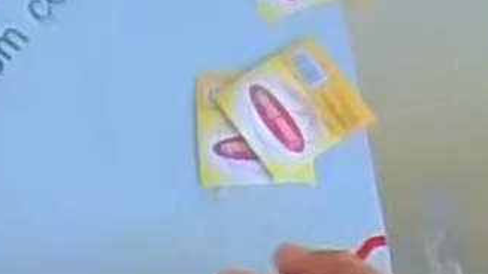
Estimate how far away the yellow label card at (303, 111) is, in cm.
40.9
